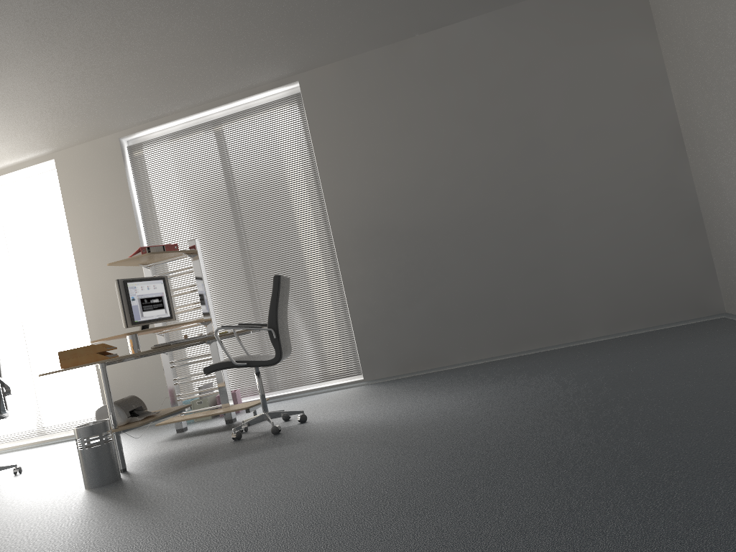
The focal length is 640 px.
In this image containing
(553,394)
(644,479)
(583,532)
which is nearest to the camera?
(583,532)

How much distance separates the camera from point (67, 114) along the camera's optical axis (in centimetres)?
579

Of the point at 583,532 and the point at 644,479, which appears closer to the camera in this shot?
the point at 583,532

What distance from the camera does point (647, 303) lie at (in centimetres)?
529

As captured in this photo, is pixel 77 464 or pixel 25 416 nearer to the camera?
pixel 77 464

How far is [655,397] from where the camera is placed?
9.77ft

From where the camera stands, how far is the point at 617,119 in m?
5.34

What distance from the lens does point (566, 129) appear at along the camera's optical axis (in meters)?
5.44

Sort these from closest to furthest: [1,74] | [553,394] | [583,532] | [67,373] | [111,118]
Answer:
[583,532] → [553,394] → [1,74] → [111,118] → [67,373]

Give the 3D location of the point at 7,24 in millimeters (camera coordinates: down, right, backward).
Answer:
(-1633, -2337, -4132)

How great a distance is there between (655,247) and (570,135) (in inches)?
46.2

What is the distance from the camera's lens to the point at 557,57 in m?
5.46

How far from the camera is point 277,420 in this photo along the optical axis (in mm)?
4856

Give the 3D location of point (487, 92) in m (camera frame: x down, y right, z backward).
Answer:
(-1.61, 1.05, -5.60)

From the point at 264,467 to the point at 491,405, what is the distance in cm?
132

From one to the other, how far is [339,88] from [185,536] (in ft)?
14.7

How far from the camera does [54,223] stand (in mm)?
6819

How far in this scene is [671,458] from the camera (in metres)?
2.10

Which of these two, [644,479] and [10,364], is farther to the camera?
[10,364]

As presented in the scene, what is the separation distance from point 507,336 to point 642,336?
1095mm

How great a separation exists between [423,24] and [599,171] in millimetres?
1969

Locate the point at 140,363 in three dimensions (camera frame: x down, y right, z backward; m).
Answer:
(0.89, -2.31, -6.48)

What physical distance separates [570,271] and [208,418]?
11.5 feet
